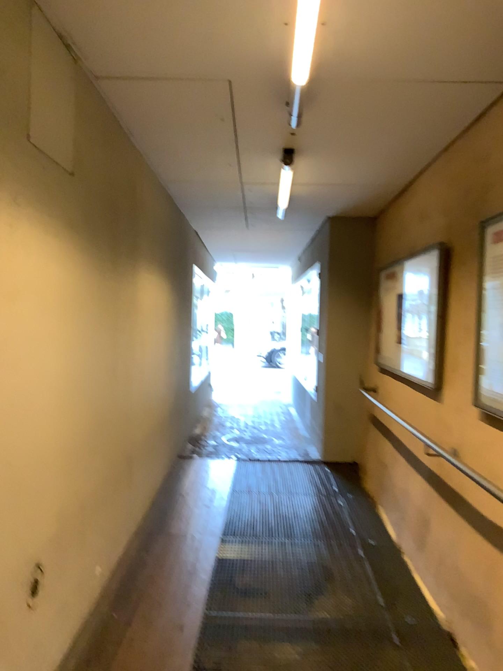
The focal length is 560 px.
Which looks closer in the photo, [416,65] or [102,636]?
[416,65]

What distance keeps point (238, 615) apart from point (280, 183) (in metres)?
2.99

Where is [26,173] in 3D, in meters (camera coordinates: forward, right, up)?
(1.93, -0.78, 0.55)

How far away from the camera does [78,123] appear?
8.06ft

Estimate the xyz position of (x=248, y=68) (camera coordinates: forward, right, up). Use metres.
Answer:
(2.39, -0.02, 1.13)

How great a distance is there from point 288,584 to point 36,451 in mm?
1803

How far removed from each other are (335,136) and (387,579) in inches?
102

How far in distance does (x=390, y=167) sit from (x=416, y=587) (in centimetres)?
267

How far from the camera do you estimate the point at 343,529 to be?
405 centimetres

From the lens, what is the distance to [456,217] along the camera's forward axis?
3209 millimetres

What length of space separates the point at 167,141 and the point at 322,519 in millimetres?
2893

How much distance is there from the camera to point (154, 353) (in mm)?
4523

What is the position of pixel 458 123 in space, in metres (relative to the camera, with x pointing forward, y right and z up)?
(3.02, 1.11, 1.14)

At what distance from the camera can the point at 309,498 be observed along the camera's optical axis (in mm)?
4695

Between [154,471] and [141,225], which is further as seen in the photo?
[154,471]

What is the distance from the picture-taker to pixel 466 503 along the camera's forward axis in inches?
110

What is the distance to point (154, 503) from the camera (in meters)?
4.44

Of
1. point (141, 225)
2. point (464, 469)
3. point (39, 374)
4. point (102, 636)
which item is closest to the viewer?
point (39, 374)

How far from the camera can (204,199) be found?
4969 mm

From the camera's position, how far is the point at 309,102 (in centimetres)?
270

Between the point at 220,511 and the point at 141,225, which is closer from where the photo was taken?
the point at 141,225

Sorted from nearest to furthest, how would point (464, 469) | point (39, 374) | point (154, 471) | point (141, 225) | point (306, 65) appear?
point (39, 374), point (306, 65), point (464, 469), point (141, 225), point (154, 471)

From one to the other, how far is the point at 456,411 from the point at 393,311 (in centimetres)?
168
